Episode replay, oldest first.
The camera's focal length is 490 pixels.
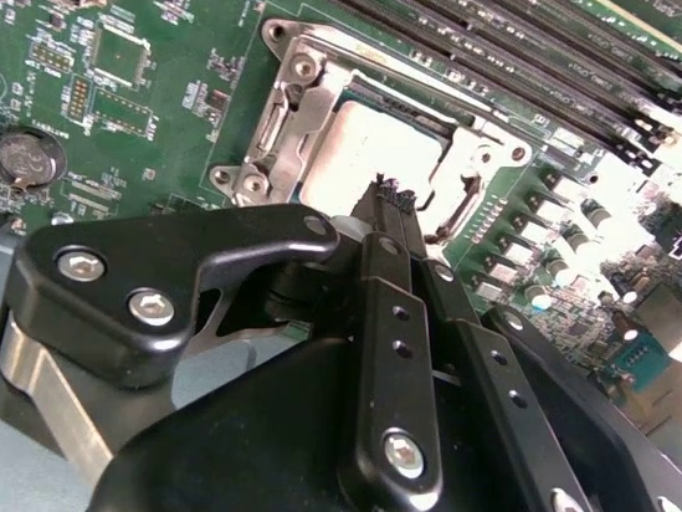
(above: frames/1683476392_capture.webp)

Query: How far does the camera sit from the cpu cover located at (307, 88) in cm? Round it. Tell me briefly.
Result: 16 centimetres or so.
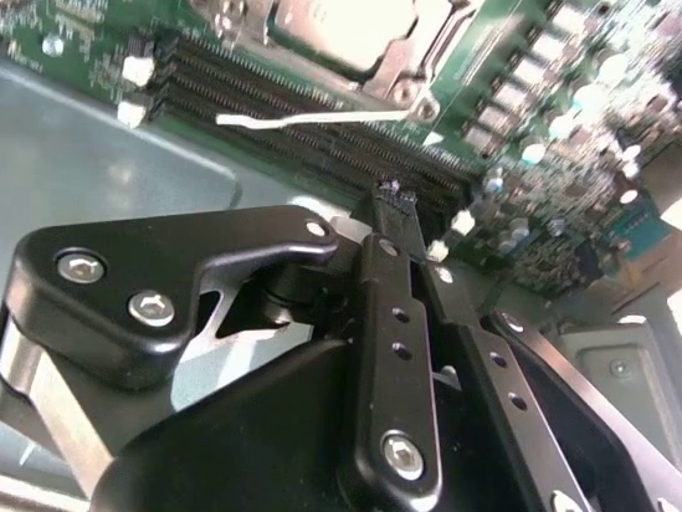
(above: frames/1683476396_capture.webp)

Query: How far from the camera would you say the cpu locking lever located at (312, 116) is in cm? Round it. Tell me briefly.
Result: 20 centimetres or so.
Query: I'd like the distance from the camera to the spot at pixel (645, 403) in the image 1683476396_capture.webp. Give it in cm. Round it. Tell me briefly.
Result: 17 centimetres.
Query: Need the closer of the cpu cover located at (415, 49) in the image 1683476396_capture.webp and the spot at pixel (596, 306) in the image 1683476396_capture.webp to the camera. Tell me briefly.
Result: That would be the cpu cover located at (415, 49) in the image 1683476396_capture.webp.
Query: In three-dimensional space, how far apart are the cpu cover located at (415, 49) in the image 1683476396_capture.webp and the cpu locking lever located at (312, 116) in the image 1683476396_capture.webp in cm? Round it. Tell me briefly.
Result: Roughly 5 centimetres.
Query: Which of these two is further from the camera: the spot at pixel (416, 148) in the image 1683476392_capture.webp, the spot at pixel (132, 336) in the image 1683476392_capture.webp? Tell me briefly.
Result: I'd go with the spot at pixel (416, 148) in the image 1683476392_capture.webp.
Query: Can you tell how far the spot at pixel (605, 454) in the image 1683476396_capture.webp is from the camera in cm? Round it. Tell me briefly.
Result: Close to 9 centimetres.
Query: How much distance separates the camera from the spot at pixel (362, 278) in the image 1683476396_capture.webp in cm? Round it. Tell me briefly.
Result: 10 centimetres from the camera.
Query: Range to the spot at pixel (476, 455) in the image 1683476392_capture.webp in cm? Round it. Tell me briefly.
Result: It's 8 centimetres away.
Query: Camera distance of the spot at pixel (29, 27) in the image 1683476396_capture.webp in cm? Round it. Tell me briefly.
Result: 19 centimetres from the camera.
